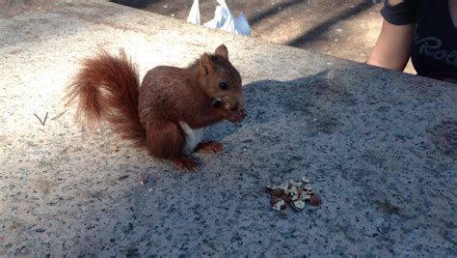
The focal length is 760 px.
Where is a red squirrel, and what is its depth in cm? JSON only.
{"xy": [160, 102], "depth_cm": 92.8}
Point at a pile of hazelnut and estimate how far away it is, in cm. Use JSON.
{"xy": [293, 195], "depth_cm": 92.5}
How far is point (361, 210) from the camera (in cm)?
91.4
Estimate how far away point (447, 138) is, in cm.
103.9
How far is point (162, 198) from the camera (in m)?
0.93
